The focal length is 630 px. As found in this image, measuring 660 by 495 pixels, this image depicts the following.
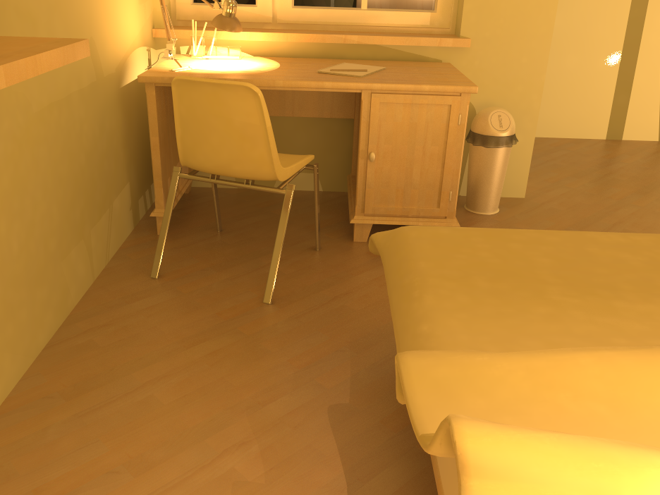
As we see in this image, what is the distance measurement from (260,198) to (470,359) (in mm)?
2281

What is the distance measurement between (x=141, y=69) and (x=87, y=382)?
1662 millimetres

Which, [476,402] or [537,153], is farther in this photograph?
[537,153]

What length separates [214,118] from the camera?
2.23m

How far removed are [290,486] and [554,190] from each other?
8.85ft

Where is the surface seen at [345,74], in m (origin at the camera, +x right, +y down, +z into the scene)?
(0.07, -0.74, 2.68)

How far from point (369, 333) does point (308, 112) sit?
1.48m

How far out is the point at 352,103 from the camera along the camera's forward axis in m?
3.21

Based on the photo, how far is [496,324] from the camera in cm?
142

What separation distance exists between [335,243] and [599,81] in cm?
289

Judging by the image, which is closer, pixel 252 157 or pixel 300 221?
pixel 252 157

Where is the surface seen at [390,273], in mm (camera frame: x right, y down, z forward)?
(169, 74, 1756)

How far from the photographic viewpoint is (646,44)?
4491 millimetres

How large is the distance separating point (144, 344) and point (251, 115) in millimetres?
858

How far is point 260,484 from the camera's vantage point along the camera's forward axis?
1521 millimetres

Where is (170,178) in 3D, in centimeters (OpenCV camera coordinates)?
(-74, -32, 289)

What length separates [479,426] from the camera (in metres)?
0.96

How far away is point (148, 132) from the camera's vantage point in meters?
3.09

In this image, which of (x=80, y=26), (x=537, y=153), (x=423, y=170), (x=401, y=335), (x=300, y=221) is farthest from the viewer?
(x=537, y=153)

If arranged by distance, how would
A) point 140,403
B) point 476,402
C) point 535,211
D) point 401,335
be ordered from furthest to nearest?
point 535,211
point 140,403
point 401,335
point 476,402

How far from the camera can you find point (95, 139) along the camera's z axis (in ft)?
7.83

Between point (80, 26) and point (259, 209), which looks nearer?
point (80, 26)

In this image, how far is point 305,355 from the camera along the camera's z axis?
203cm
